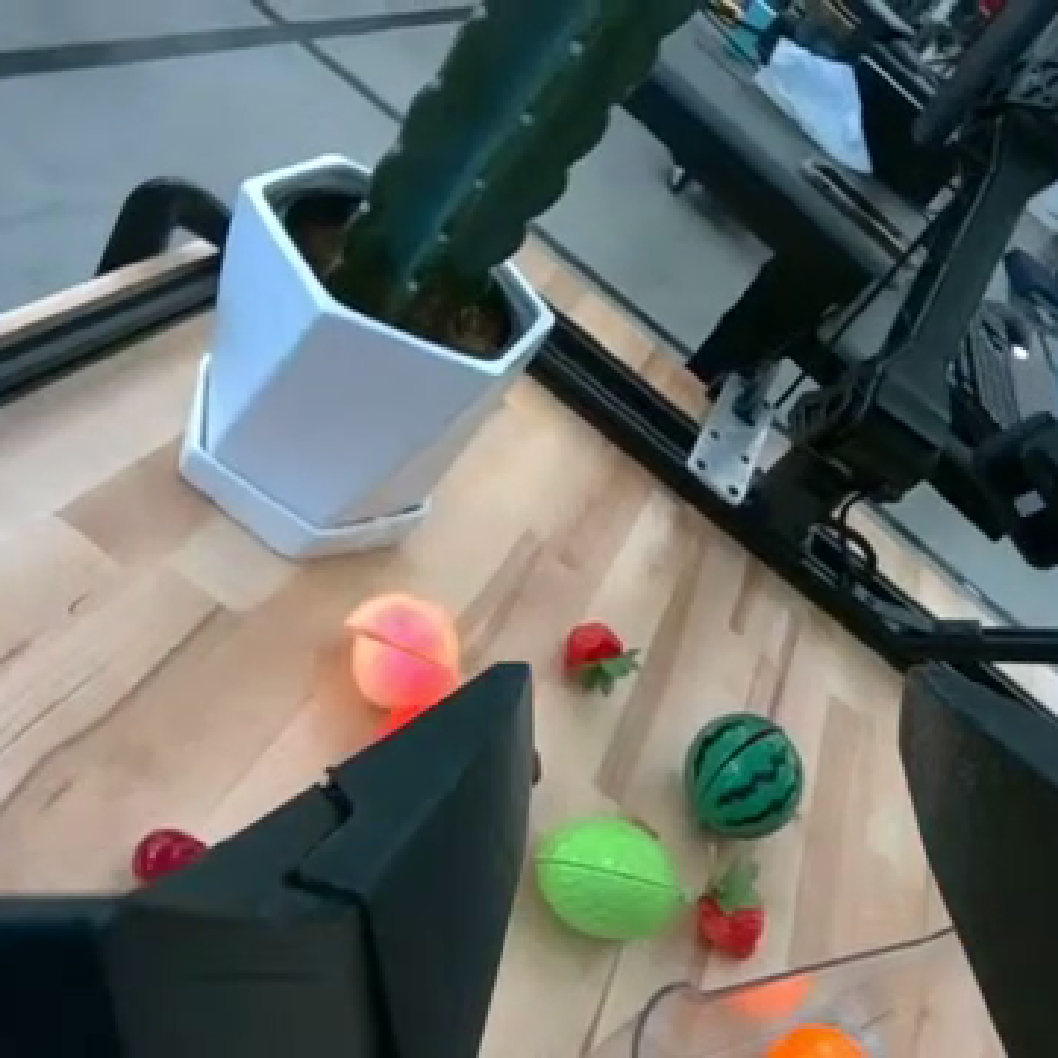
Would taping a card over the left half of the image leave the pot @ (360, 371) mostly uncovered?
No

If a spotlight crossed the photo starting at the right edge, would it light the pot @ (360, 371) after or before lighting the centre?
After

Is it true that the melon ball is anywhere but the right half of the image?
No

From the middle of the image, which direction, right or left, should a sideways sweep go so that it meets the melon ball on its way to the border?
Right

